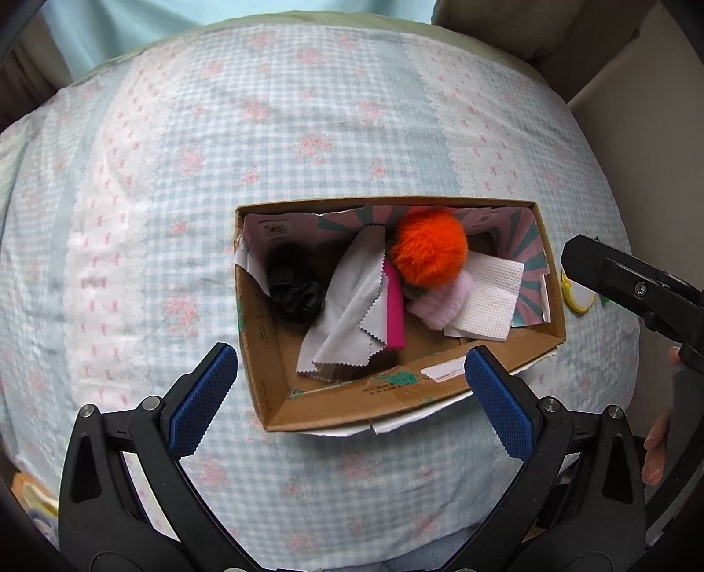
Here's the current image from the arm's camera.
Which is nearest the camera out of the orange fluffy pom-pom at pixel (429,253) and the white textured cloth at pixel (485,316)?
the orange fluffy pom-pom
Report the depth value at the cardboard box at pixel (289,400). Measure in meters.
0.227m
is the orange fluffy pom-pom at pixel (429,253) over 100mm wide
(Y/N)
N
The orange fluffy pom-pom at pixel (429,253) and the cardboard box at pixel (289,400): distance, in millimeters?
184mm
